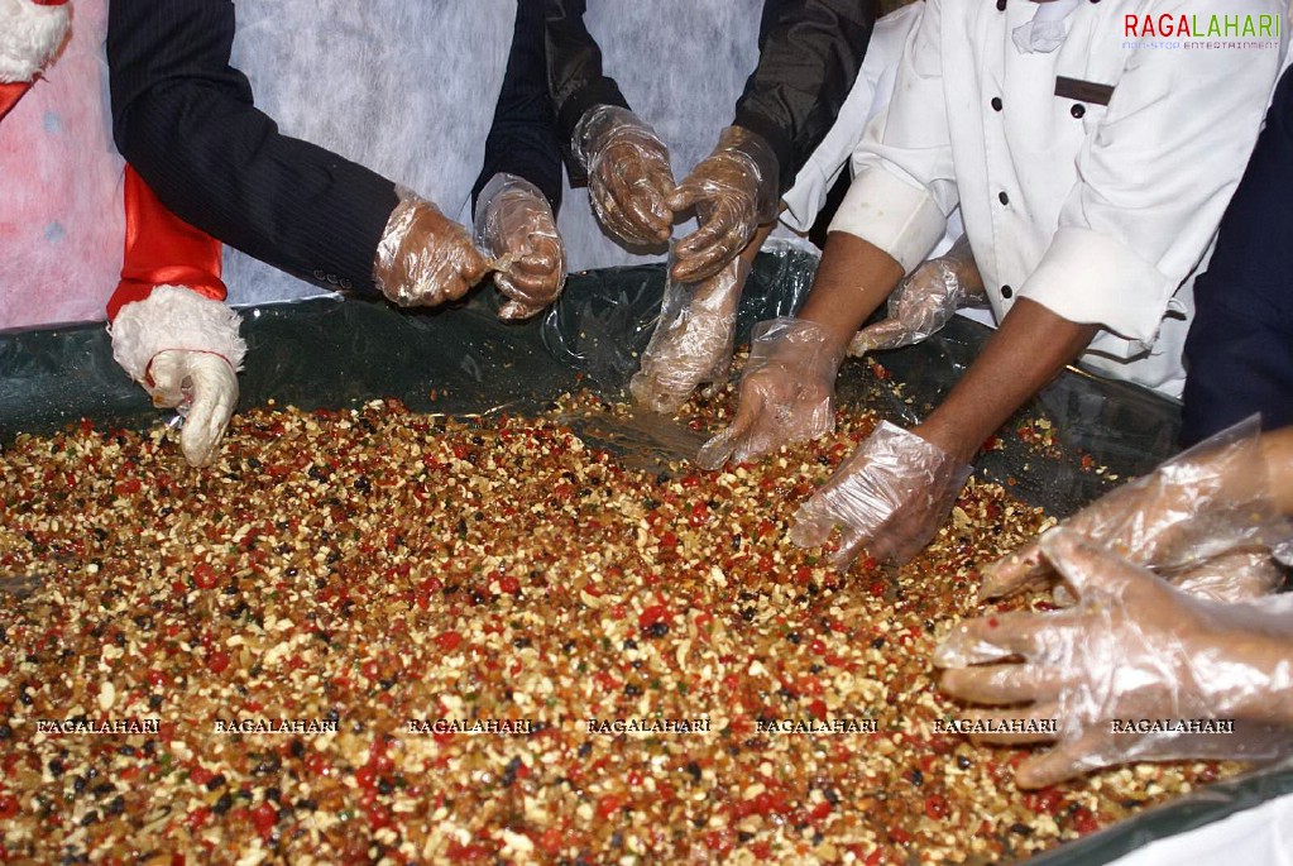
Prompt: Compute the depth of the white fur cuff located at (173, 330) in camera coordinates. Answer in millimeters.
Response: 1483 millimeters

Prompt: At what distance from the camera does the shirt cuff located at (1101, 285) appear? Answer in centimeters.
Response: 142.7 centimeters

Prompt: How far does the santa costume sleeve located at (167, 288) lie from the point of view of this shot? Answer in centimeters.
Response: 150.6 centimeters

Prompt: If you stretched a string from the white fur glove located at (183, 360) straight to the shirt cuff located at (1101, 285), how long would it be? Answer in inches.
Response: 32.0 inches

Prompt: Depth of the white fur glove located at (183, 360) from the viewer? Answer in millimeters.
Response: 1491 millimeters

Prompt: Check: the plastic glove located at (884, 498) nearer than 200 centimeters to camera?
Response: yes

